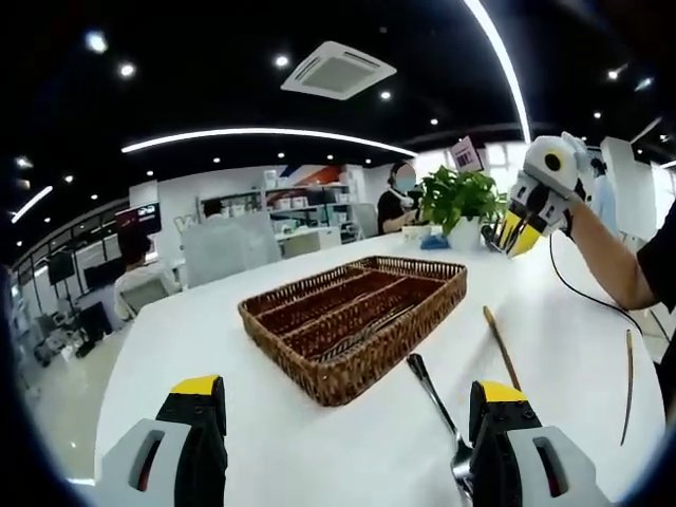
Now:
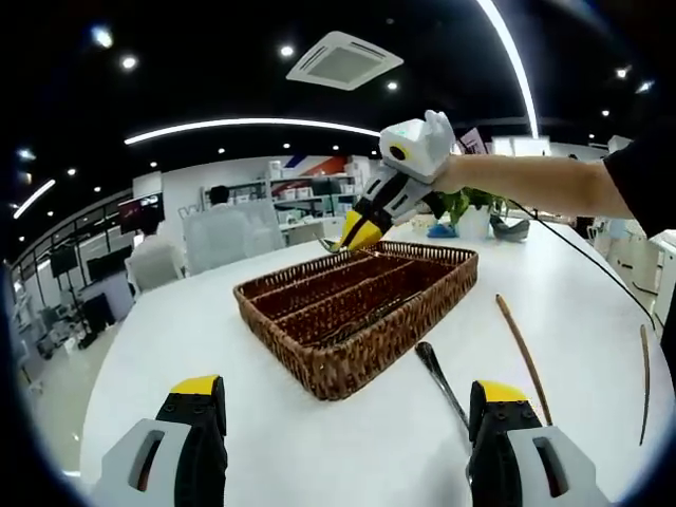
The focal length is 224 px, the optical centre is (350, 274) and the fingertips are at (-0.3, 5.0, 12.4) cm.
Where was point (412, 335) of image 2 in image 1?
[404, 347]
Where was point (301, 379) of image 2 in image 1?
[306, 389]
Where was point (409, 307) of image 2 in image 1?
[400, 324]
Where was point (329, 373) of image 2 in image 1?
[331, 383]
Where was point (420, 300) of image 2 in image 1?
[410, 316]
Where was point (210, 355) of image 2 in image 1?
[215, 365]
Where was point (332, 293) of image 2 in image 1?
[330, 308]
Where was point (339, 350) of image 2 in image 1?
[340, 363]
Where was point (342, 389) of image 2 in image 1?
[343, 396]
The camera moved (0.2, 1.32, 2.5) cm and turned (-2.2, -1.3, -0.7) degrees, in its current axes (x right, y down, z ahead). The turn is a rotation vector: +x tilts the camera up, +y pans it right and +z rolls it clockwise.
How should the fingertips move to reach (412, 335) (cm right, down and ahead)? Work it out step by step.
Same point in image 1: (404, 347)
Lens distortion: small
With the camera's turn undone = (404, 347) rotated by (2.2, 1.3, 0.7) degrees = (408, 339)
Disparity in x = 408 - 412 = -4 px, too small to triangulate
Depth: about 21.6 cm
Right of the camera: about 6.3 cm
Down from the camera: about 6.2 cm
From the fingertips = (right, down, depth) - fingertips = (6.3, 6.2, 21.6) - (-0.3, 5.0, 12.4) = (6.6, 1.2, 9.2) cm
If I closed now, would that point be between the fingertips? no
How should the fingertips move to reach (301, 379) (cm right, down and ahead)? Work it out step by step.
Same point in image 1: (306, 389)
Lens distortion: too large to triangulate
Depth: about 17.7 cm
Right of the camera: about -4.3 cm
Down from the camera: about 9.2 cm
From the fingertips = (right, down, depth) - fingertips = (-4.3, 9.2, 17.7) - (-0.3, 5.0, 12.4) = (-4.0, 4.2, 5.3) cm
If I closed now, would that point be between the fingertips? no
